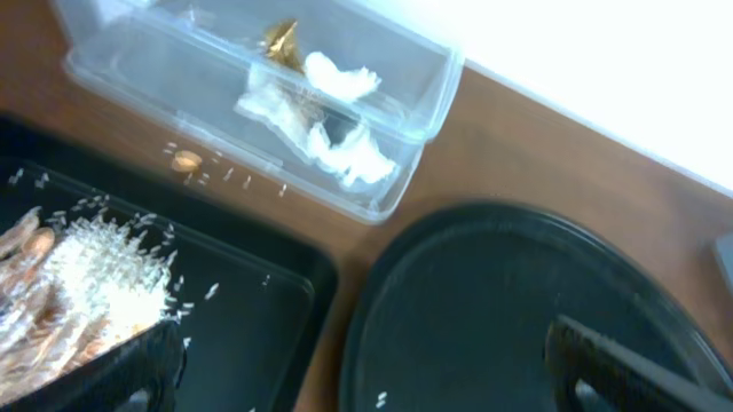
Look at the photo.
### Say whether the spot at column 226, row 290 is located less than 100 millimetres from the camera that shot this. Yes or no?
no

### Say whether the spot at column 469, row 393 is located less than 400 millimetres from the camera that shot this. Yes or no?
yes

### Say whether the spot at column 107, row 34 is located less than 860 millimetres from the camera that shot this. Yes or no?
yes

